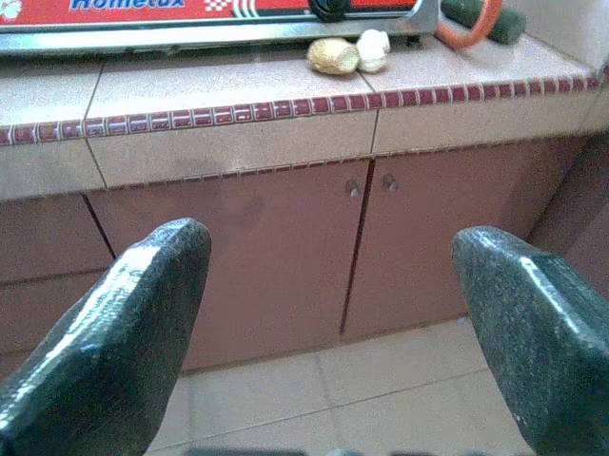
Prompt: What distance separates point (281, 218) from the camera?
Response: 562 millimetres

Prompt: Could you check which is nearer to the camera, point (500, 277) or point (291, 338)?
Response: point (500, 277)

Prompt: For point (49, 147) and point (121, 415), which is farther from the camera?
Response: point (49, 147)

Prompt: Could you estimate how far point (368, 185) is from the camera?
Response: 563 millimetres

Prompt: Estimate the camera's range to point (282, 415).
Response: 815 millimetres

